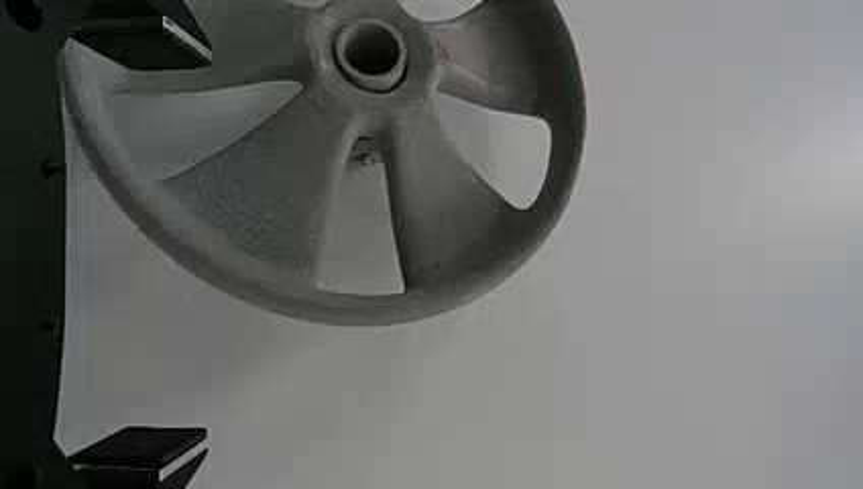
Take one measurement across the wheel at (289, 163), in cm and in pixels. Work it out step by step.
True size ~ 25.4 cm
Edges: (94, 163), (579, 163)
Size in pixels = 579 - 94 = 485 px
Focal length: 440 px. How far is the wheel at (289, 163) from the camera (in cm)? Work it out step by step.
Depth = focal length * true size / size in pixels = 440 * 25.4 / 485 = 23.0 cm
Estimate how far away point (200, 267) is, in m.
0.20
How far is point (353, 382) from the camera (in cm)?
30.9
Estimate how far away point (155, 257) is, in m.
0.30
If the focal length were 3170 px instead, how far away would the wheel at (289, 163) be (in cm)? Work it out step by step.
Depth = focal length * true size / size in pixels = 3170 * 25.4 / 485 = 166.0 cm
